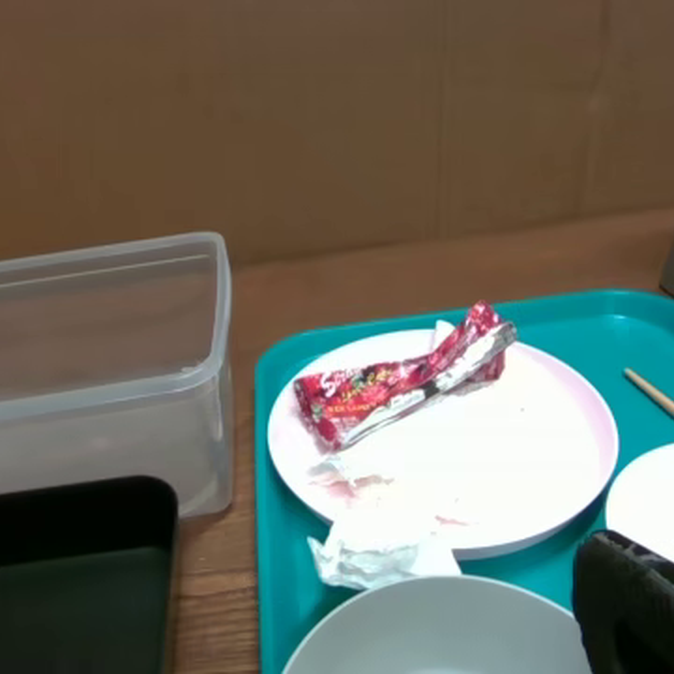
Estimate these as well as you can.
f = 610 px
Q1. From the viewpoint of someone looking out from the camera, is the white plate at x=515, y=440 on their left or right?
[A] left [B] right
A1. B

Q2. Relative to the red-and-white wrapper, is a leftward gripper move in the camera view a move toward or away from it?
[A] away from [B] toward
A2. A

